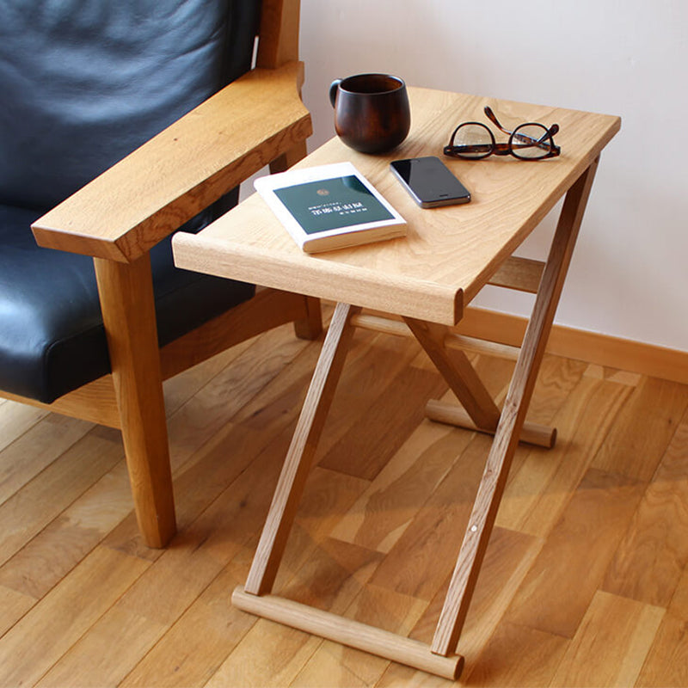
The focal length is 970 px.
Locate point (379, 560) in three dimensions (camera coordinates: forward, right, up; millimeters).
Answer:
(1601, 59, -358)

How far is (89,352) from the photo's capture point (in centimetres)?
142

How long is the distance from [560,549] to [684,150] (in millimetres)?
814

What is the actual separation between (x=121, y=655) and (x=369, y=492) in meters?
0.53

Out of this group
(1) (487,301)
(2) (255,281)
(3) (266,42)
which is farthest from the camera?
(1) (487,301)

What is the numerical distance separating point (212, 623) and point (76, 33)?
1.07 meters

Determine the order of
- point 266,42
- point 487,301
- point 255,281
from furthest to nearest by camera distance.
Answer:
point 487,301, point 266,42, point 255,281

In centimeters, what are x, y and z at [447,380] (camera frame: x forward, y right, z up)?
(176, 19, -7)

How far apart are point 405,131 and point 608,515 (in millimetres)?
775

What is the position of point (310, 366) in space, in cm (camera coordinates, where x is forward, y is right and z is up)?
(211, -7, -5)

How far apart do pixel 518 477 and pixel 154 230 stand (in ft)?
2.73

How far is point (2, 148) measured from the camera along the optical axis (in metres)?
1.83

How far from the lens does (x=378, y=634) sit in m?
1.42

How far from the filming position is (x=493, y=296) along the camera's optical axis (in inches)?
85.0

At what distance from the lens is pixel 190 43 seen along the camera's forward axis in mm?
1679

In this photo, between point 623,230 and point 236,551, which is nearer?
point 236,551

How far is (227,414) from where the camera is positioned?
6.44 ft

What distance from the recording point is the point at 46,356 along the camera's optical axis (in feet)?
4.49

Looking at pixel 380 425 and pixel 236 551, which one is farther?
pixel 380 425

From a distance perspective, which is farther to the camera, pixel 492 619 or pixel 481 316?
pixel 481 316

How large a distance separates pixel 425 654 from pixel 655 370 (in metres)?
0.95

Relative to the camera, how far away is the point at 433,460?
5.99ft

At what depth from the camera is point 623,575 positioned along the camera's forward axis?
1559mm
